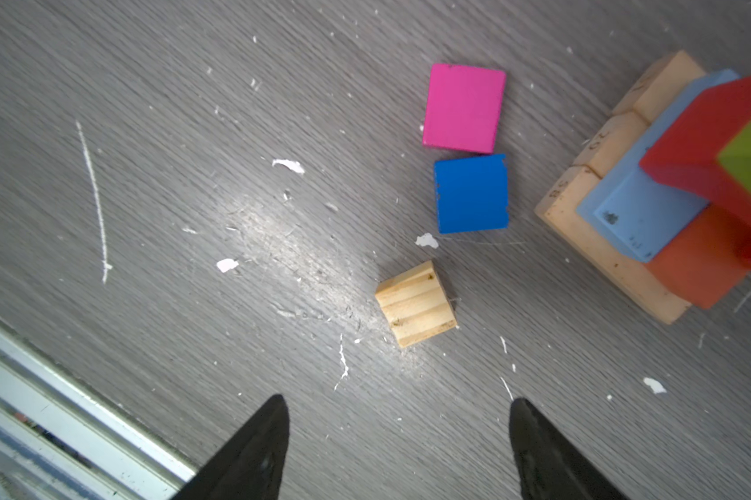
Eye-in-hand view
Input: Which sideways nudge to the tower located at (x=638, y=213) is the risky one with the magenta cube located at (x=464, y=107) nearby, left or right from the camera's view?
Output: Left.
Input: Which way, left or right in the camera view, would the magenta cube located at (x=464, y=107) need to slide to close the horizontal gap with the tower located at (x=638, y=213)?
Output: Right.
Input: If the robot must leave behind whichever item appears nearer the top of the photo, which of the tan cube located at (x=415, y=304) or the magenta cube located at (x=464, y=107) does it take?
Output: The tan cube.
